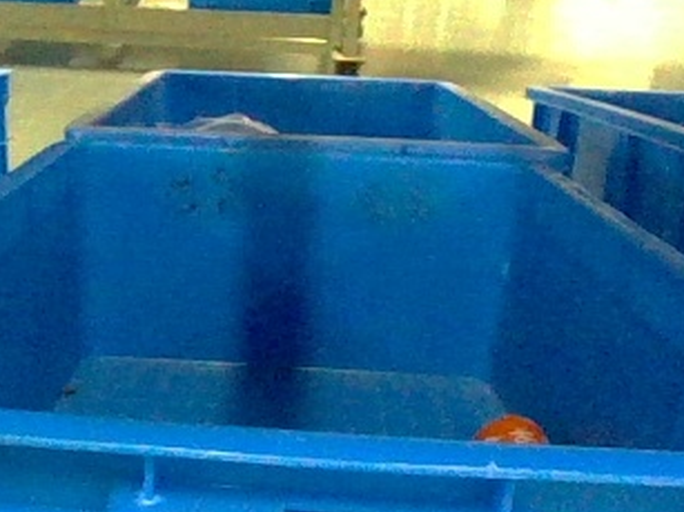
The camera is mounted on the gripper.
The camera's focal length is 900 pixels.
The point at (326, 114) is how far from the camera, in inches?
41.4 inches
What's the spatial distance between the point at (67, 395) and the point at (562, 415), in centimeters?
30.6 centimeters
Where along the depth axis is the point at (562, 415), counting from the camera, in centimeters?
49.4 centimeters
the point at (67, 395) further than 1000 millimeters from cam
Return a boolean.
False
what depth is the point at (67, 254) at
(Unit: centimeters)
56.4 centimeters
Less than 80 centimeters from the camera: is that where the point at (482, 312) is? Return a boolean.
True
